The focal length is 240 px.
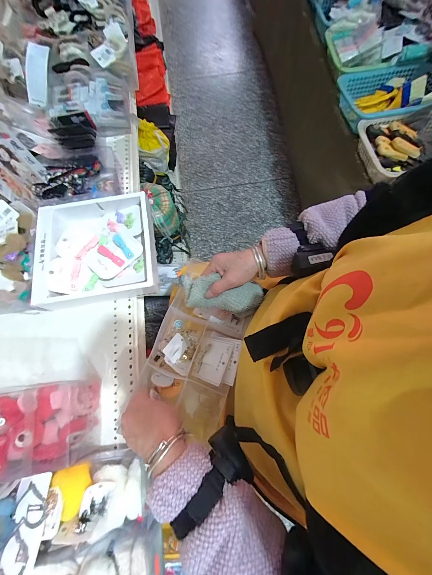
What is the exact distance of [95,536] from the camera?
315mm

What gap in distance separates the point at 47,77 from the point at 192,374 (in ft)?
2.748

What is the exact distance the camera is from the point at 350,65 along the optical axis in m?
0.783

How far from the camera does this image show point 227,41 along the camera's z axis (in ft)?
5.683

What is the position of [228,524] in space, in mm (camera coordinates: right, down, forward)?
(13, 249, 244)

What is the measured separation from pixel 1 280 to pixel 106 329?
8.44 inches

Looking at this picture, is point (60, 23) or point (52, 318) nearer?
point (52, 318)

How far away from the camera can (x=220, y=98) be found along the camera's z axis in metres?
1.541

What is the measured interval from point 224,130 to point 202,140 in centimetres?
14.5

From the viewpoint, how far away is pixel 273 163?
1344 millimetres

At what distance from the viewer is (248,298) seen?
16.66 inches

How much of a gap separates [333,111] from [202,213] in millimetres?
686

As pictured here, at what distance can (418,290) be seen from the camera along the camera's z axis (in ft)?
0.479

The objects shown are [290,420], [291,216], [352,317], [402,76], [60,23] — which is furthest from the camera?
[291,216]

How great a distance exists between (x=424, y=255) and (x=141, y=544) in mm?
474

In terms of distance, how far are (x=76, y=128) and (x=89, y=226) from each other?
24.3 centimetres

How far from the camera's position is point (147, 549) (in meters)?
0.320

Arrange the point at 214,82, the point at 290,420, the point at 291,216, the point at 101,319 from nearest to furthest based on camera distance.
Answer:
the point at 290,420
the point at 101,319
the point at 291,216
the point at 214,82

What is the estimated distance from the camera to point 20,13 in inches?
27.87

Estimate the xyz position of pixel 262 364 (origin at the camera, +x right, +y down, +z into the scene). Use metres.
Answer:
(0.055, 0.091, 0.279)

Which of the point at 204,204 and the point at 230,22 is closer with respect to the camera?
the point at 204,204

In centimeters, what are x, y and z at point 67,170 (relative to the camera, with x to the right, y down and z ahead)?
(-34.4, -27.2, 56.8)

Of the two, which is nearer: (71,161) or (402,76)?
(71,161)
